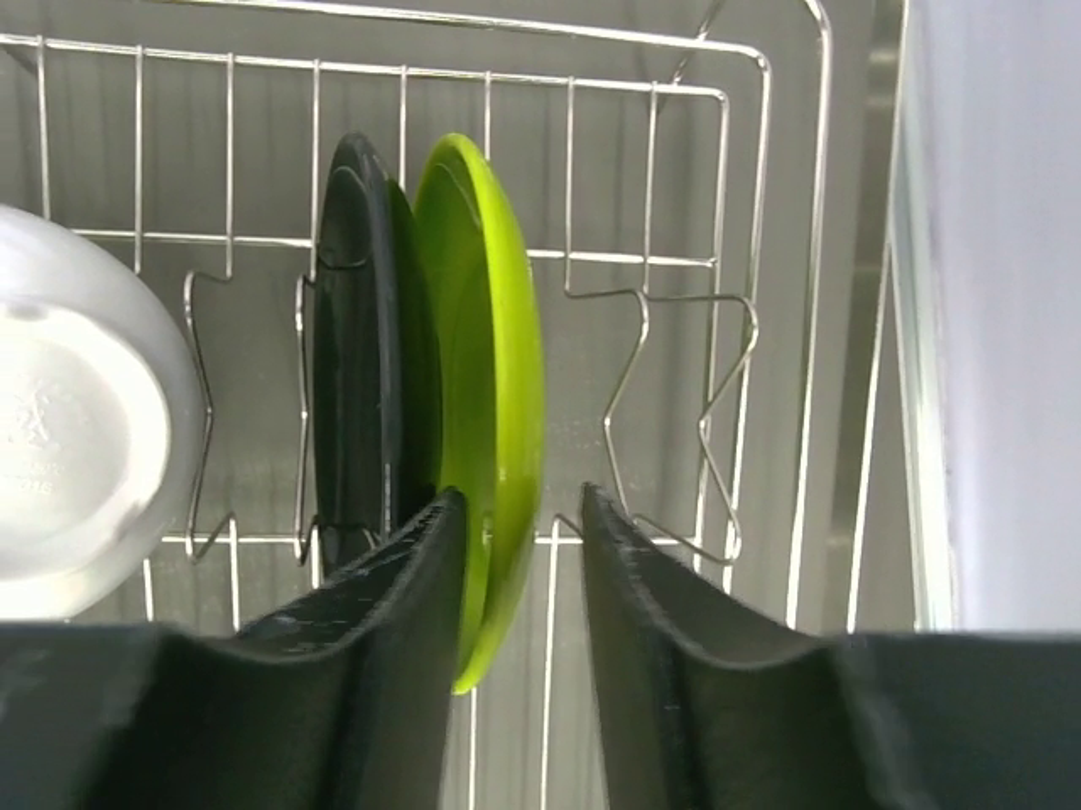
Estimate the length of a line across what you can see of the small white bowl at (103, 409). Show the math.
Physical span ≈ 8.3 cm
Edges: (102, 250), (102, 596)
Span in the image = 596 − 250 = 346 px
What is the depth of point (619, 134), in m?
0.259
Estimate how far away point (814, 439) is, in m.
0.286
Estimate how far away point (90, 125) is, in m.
0.245
